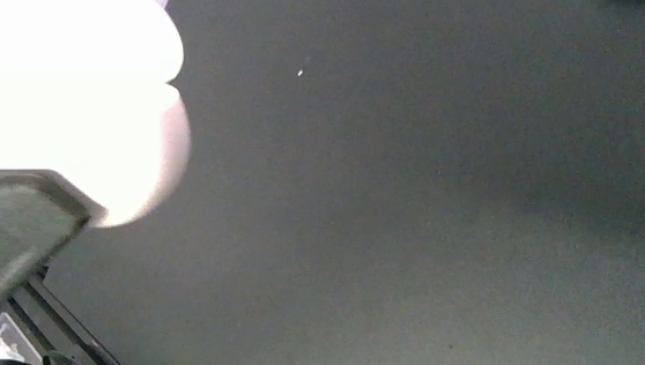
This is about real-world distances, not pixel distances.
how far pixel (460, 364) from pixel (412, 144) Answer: 14.7 centimeters
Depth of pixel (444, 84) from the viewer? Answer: 35.4 centimeters
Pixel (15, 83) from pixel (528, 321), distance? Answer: 26.6 centimeters
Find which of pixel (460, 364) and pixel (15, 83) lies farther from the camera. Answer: pixel (460, 364)
